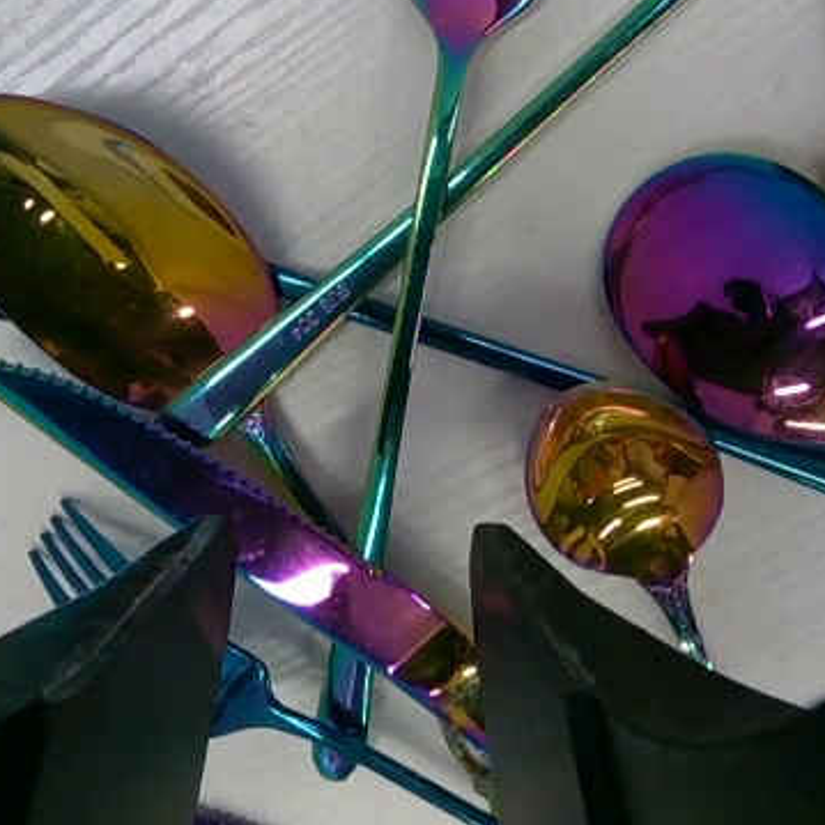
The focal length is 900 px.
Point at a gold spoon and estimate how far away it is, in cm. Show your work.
Pixel: (626, 486)
Edge pixels: (601, 570), (708, 438)
Span in pixels = √((708 − 601)² + (570 − 438)²) = 170 px
Actual span ≈ 3.1 cm
Depth = focal length × actual span ÷ span in pixels = 900 × 3.1 ÷ 170 = 16.4 cm
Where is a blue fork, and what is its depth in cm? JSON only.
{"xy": [74, 561], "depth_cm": 18.7}
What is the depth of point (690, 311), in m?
0.150
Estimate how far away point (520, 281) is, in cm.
16.0
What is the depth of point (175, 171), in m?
0.139
